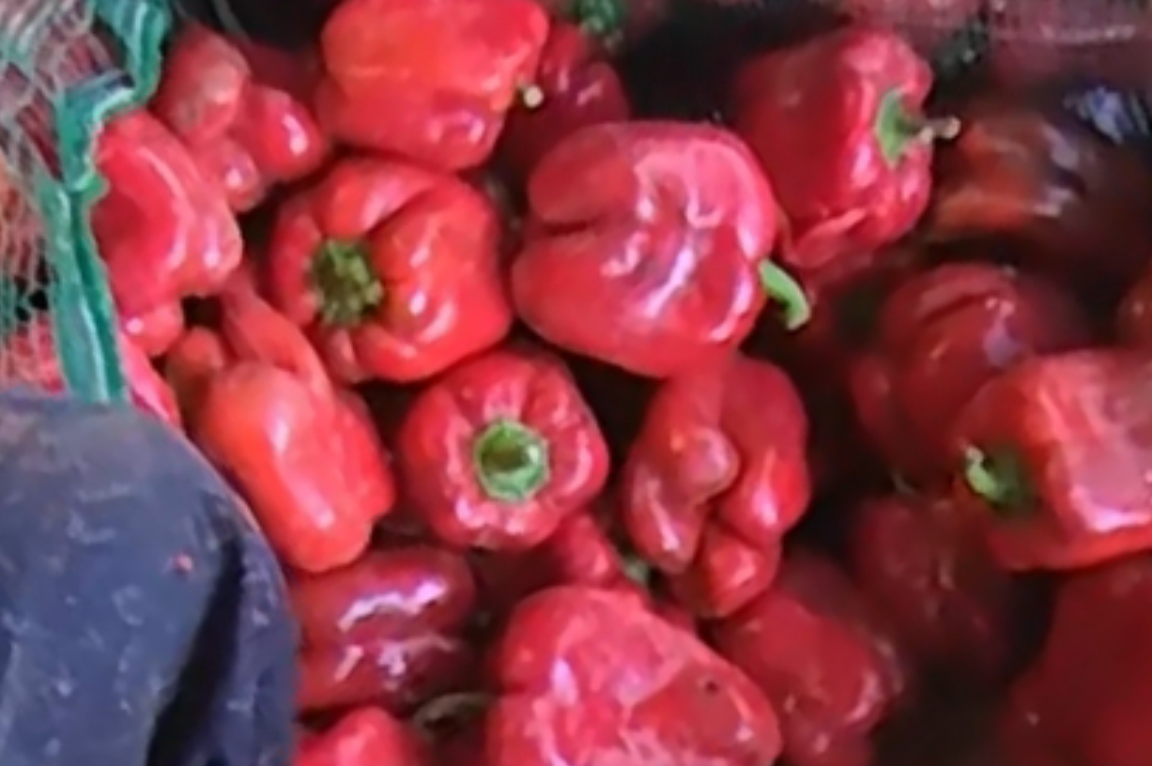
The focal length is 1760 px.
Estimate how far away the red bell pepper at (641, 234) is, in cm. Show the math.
Endpoints: (510, 287), (800, 287)
True size ≈ 12.8 cm
Size in the image = 800 - 510 = 290 px
Depth = focal length × true size / size in the image = 1760 × 12.8 / 290 = 77.7 cm
